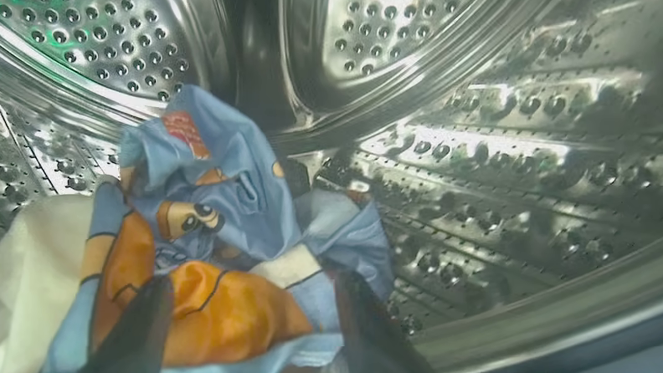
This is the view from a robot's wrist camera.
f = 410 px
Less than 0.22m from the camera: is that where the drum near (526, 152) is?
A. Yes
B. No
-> B. No
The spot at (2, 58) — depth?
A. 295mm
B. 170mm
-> A. 295mm
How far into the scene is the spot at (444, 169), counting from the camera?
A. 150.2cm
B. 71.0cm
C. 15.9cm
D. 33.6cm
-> D. 33.6cm
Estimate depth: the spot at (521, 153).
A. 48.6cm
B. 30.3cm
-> B. 30.3cm
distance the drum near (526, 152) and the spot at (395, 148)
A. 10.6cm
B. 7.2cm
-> A. 10.6cm
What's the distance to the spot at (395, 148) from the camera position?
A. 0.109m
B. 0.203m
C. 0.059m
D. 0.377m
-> D. 0.377m
